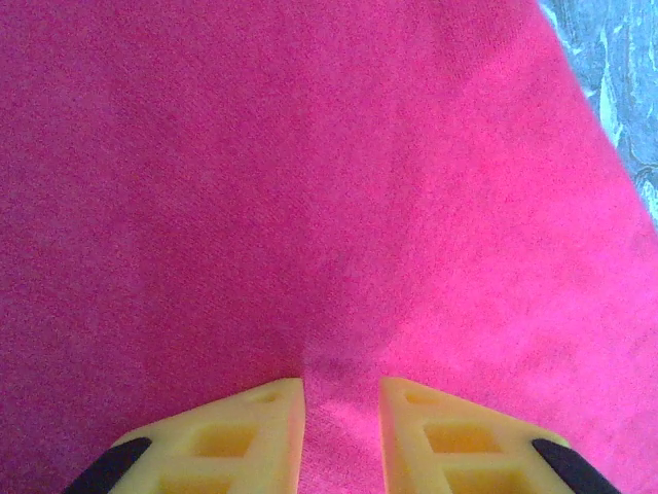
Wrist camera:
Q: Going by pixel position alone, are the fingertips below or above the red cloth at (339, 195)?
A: below
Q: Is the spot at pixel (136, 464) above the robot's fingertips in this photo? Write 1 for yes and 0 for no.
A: 0
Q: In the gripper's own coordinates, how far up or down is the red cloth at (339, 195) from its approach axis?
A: 44 millimeters up
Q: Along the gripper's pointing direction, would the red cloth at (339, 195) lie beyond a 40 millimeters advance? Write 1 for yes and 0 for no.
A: 0
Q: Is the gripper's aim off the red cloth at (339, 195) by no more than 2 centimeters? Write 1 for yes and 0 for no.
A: 0
